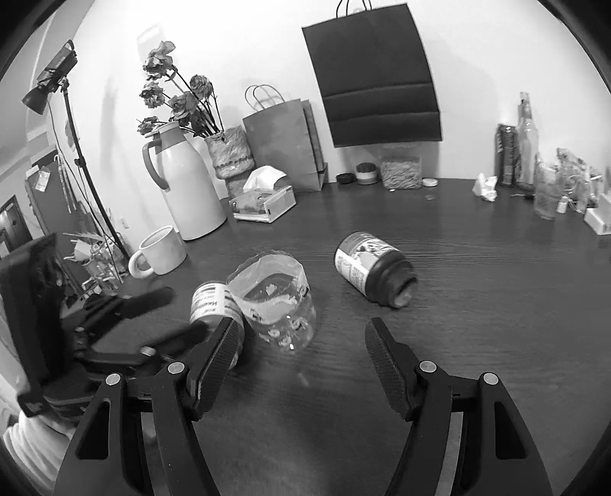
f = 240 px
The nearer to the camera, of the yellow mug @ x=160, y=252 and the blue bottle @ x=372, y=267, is the blue bottle.
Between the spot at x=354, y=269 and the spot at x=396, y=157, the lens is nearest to the spot at x=354, y=269.
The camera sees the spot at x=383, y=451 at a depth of 13.1 centimetres.
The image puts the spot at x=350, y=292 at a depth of 29.1 centimetres.
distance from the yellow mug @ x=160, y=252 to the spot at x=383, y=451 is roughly 50.7 centimetres
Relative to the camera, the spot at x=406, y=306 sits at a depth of 24.7 centimetres.
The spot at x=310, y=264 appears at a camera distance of 36.2 centimetres.
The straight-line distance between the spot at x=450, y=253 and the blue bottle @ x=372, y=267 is 16.0 centimetres.
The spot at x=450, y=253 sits 29.7 centimetres from the camera.
